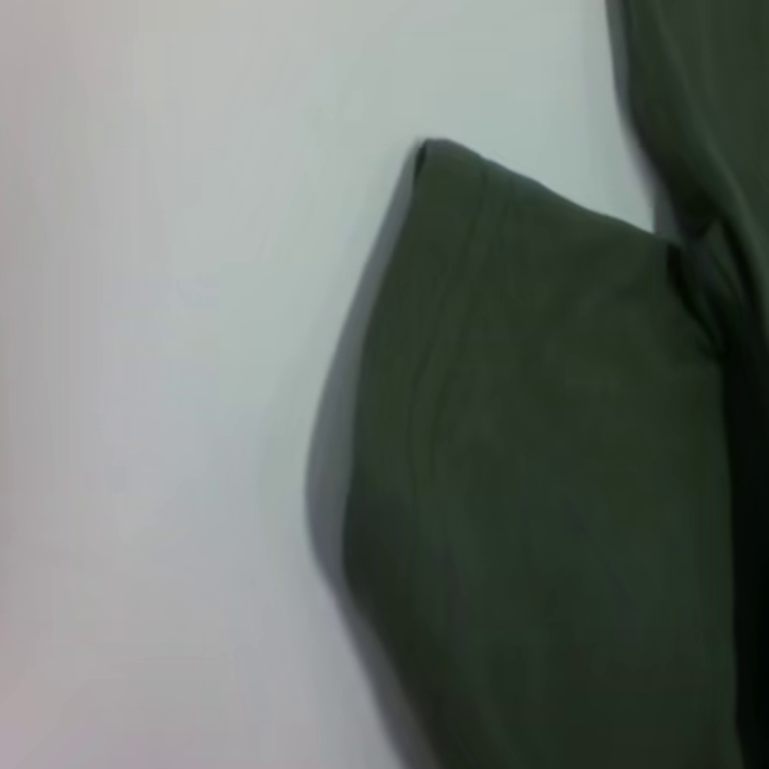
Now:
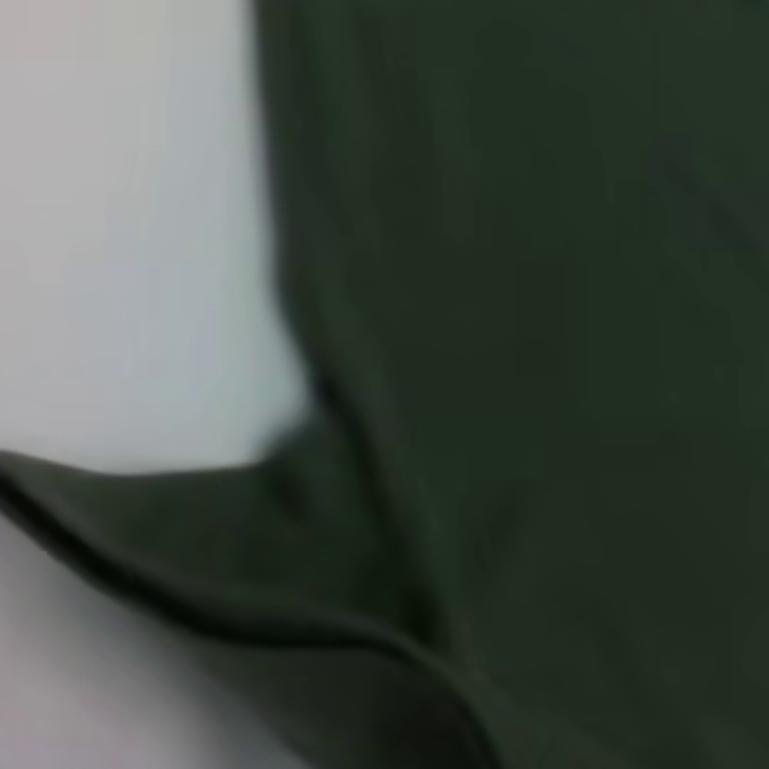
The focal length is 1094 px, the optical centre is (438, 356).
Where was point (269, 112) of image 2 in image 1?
out of view
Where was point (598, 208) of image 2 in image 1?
out of view
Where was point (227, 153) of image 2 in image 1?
out of view
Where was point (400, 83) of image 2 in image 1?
out of view
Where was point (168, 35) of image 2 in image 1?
out of view
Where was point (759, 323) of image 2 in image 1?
out of view
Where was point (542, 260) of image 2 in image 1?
out of view
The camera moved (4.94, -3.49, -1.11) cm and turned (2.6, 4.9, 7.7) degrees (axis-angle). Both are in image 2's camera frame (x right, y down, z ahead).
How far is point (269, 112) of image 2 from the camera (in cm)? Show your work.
Match in image 1: out of view, so can't triangulate
Depth by eye ≈ 29.5 cm
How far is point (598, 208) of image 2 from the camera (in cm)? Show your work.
Match in image 1: out of view, so can't triangulate
Depth by eye ≈ 34.8 cm
